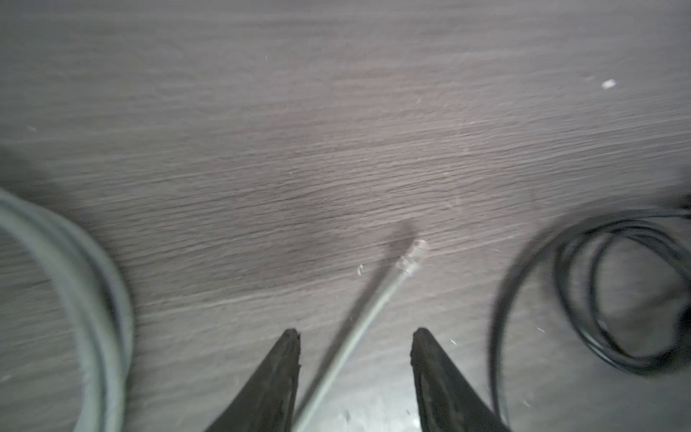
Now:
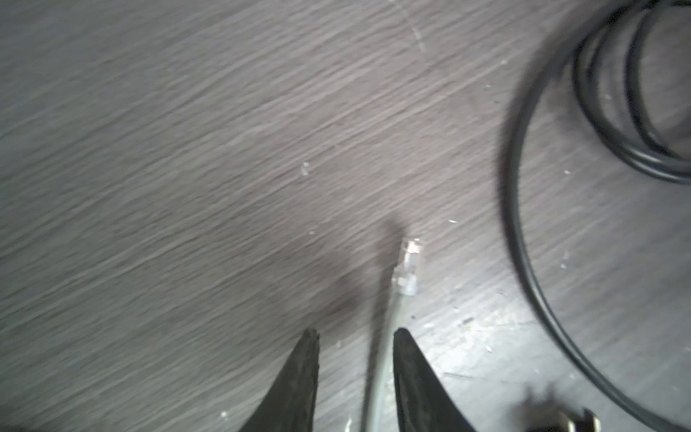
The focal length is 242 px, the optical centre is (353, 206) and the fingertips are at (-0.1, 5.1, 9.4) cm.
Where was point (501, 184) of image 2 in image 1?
[493, 324]
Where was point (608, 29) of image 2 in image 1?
[585, 237]
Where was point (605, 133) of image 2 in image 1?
[569, 309]
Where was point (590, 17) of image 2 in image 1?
[575, 224]
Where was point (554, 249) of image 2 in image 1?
[522, 387]
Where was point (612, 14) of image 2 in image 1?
[591, 229]
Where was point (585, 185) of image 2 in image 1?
[551, 344]
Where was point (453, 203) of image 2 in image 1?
[456, 327]
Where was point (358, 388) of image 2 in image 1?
out of view
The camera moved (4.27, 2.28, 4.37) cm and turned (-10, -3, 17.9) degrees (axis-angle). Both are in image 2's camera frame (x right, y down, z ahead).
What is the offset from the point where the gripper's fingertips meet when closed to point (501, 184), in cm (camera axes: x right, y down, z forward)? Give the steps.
Match in image 1: (493, 324)
Lens distortion: small, but non-square pixels can throw off triangulation
Estimated depth ≈ 12.3 cm
Right of the camera = (x - centre x) * depth / focal length = (501 - 353) * 12.3 / 242 = 7.5 cm
Down from the camera = (y - centre y) * depth / focal length = (184 - 206) * 12.3 / 242 = -1.1 cm
Offset = (right, down, depth) - fingertips = (7.5, -1.1, 12.3) - (-0.1, 5.1, 9.4) = (7.6, -6.2, 2.9) cm
Would closing now pinch that exact spot? no
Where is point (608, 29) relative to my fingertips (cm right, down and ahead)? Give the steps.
Match in image 1: (585, 237)
Lens distortion: small, but non-square pixels can throw off triangulation
Estimated depth ≈ 12.0 cm
Right of the camera ≈ 12.7 cm
Down from the camera ≈ -8.2 cm
Offset = (right, down, depth) - fingertips = (12.7, -8.2, 12.0) - (-0.1, 5.1, 9.4) = (12.8, -13.3, 2.6) cm
Would closing now pinch that exact spot? no
